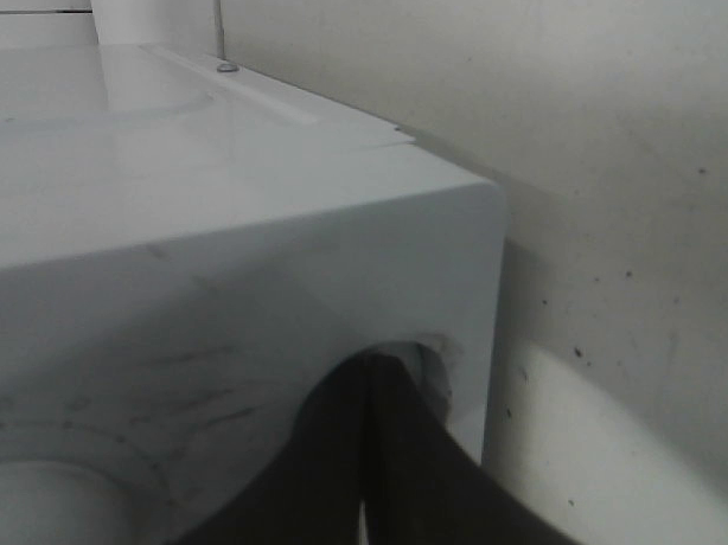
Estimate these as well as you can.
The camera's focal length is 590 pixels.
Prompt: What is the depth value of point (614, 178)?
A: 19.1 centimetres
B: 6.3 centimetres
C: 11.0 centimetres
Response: C

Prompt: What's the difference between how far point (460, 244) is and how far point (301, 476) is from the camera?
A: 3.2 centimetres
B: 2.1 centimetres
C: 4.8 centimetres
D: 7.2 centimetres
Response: A

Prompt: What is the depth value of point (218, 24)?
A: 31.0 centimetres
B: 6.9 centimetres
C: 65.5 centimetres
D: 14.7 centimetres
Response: A

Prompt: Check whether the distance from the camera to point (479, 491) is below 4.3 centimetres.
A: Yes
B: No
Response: B

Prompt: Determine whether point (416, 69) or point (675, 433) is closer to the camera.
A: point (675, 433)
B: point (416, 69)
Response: A

